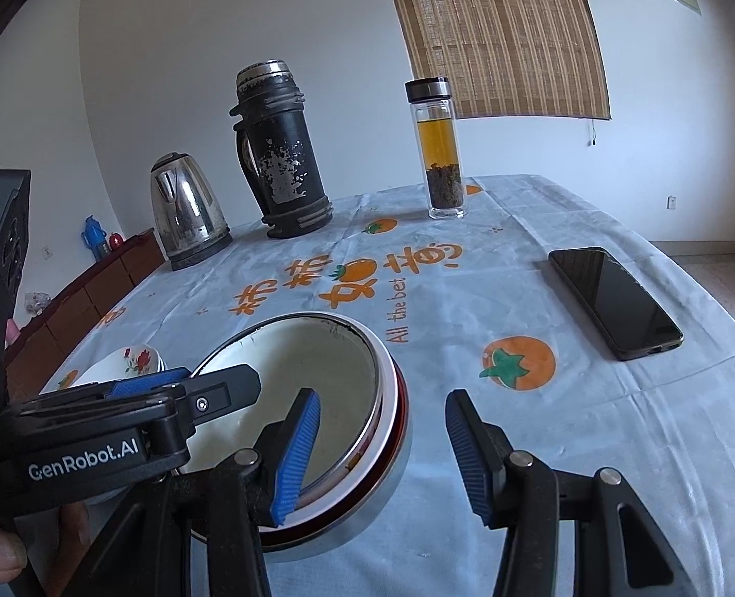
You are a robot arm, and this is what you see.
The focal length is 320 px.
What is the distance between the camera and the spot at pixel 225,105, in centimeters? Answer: Approximately 153.9 centimeters.
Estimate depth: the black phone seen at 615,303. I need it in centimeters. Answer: It's about 20.6 centimeters away.
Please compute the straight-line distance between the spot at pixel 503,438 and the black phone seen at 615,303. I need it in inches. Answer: I'd say 8.3 inches.
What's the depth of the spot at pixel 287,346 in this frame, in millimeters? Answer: Looks like 170 millimeters.
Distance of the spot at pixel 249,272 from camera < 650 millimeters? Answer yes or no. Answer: Yes.
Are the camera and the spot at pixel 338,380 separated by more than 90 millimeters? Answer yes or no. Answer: Yes.
